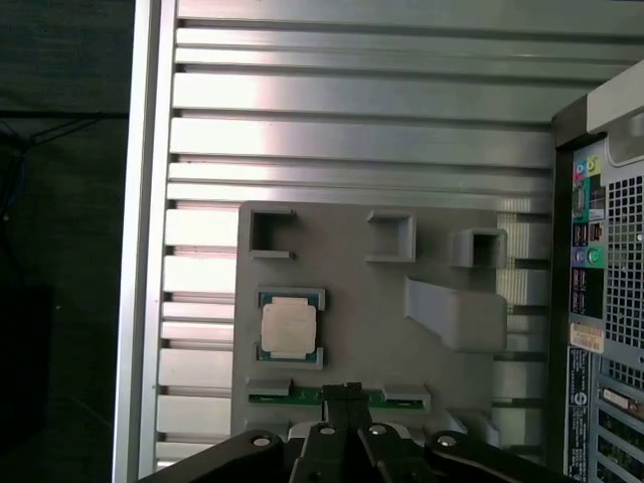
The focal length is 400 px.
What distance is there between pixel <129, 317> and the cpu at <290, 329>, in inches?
5.6in

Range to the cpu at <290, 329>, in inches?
12.6in

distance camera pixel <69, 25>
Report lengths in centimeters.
121.3cm

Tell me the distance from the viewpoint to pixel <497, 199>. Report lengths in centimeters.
34.3cm

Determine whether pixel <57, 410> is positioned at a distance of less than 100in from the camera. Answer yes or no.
yes

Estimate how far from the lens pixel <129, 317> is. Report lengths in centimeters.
34.1cm

